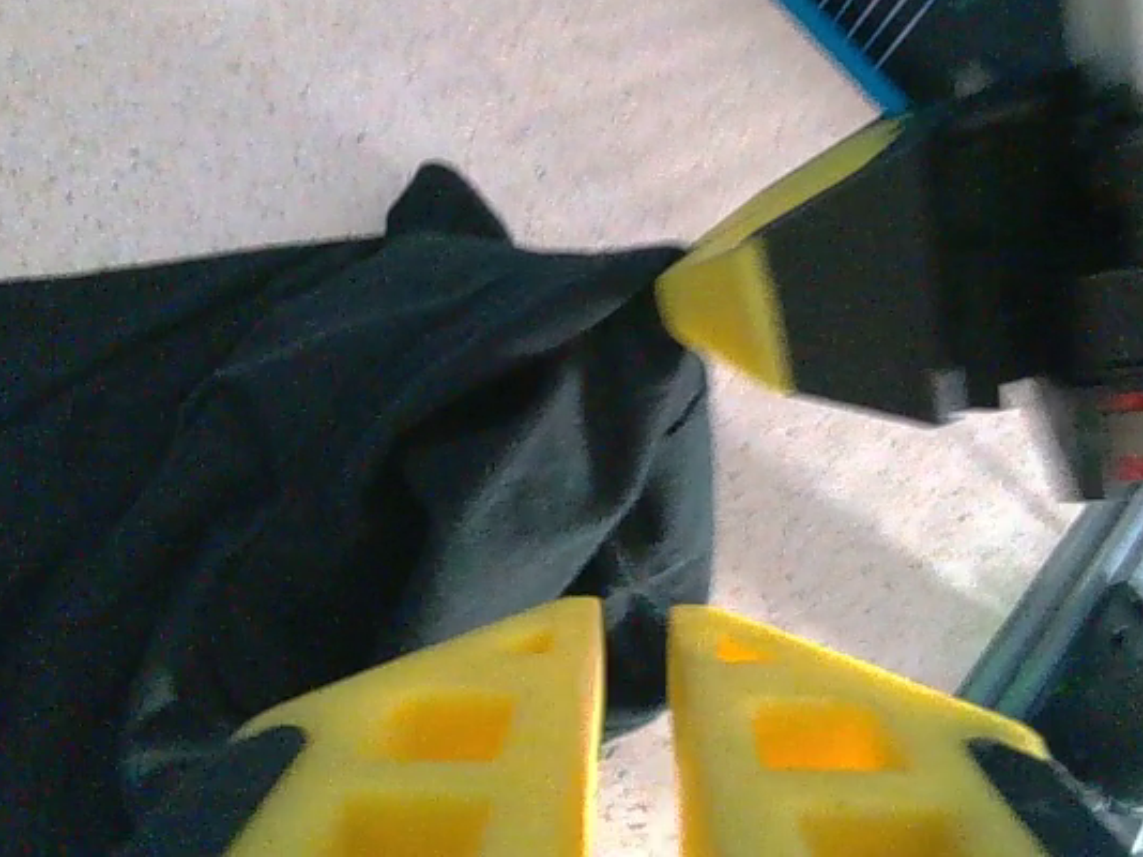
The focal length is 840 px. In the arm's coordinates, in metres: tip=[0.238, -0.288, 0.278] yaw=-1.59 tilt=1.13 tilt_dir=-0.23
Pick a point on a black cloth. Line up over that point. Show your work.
Black cloth: at (354, 401)
Spot straight below the gripper: (341, 828)
Offset right in the picture ≈ -0.032 m
Offset up in the picture ≈ 0.091 m
Picture right, in the arm's axes = (cos(yaw), sin(yaw)) = (cos(-1.59), sin(-1.59)) = (-0.019, -1.000)
Picture up, in the arm's axes = (-sin(yaw), cos(yaw)) = (1.000, -0.019)
Move = offset right × picture right + offset up × picture up = -0.032 × (-0.019, -1.000) + 0.091 × (1.000, -0.019) = (0.092, 0.030) m
New position = tip + move = (0.238, -0.288) + (0.092, 0.030) = (0.330, -0.258) m
Length of the move = √(0.092² + 0.030²) = 0.097 m
Lined up to begin with (within 0.02 m)? 0.097 ≥ 0.02, so no
